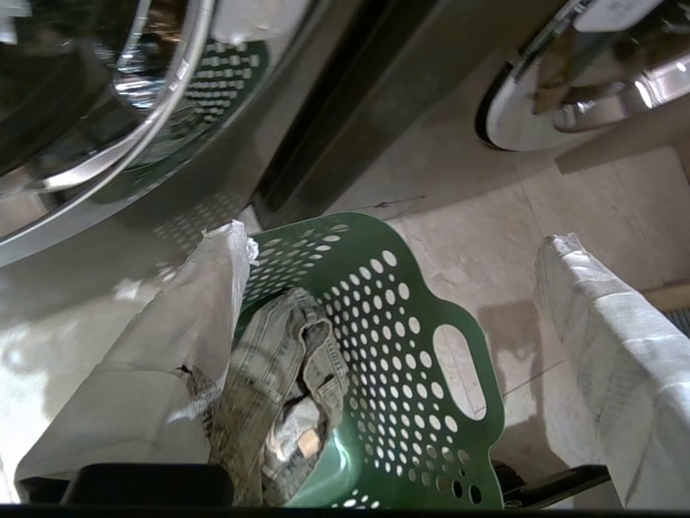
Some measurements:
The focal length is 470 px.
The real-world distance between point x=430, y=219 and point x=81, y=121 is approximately 78.9 cm.
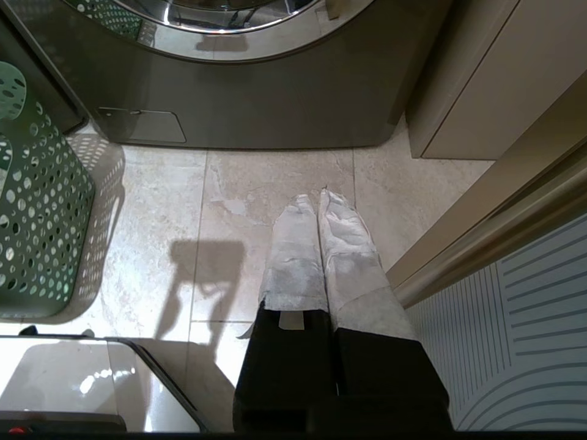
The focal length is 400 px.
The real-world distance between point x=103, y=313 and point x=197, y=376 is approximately 24.0 cm.
